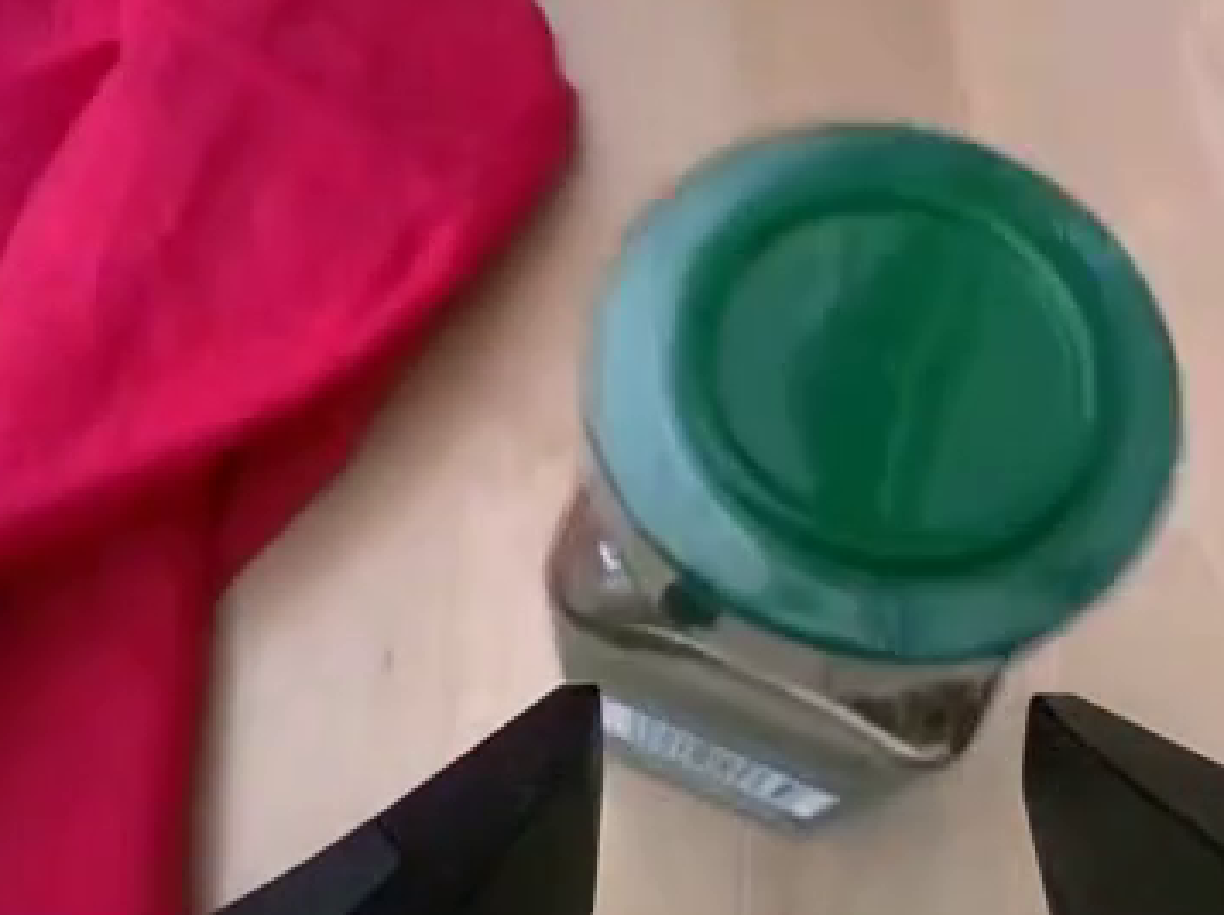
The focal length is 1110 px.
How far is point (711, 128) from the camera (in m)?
0.22
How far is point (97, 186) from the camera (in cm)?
17.5
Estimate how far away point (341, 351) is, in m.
0.17
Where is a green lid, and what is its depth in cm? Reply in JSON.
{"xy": [882, 334], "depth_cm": 8.2}
